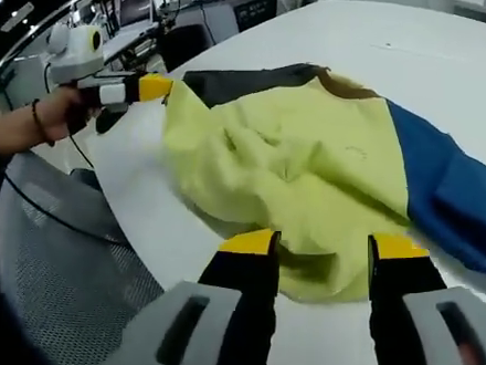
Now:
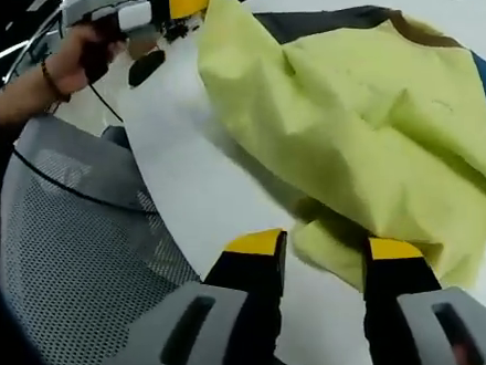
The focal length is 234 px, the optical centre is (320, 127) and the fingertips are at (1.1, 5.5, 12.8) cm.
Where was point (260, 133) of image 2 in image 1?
[205, 186]
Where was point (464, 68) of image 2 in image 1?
[379, 115]
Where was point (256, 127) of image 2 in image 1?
[202, 181]
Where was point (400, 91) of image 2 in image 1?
[315, 143]
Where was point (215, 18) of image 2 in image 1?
[175, 100]
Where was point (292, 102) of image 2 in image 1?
[227, 155]
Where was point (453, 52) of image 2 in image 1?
[370, 102]
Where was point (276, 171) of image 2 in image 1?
[218, 217]
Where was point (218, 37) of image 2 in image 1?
[176, 115]
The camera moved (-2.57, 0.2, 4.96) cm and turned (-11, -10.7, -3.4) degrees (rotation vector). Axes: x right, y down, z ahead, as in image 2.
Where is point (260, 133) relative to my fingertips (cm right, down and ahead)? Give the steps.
Match in image 1: (205, 186)
Lens distortion: too large to triangulate
Depth: about 16.7 cm
Right of the camera = (x - centre x) * depth / focal length = (260 - 320) * 16.7 / 234 = -4.3 cm
Down from the camera = (y - centre y) * depth / focal length = (133 - 127) * 16.7 / 234 = 0.4 cm
From the fingertips = (right, down, depth) - fingertips = (-4.3, 0.4, 16.7) - (1.1, 5.5, 12.8) = (-5.4, -5.1, 3.9) cm
Would closing now pinch that exact spot? no
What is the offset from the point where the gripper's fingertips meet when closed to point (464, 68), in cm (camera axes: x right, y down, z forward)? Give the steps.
Match in image 1: (379, 115)
Lens distortion: too large to triangulate
Depth: about 20.8 cm
Right of the camera: about 15.3 cm
Down from the camera: about -6.3 cm
From the fingertips = (right, down, depth) - fingertips = (15.3, -6.3, 20.8) - (1.1, 5.5, 12.8) = (14.2, -11.8, 8.0) cm
Would closing now pinch that exact spot? no
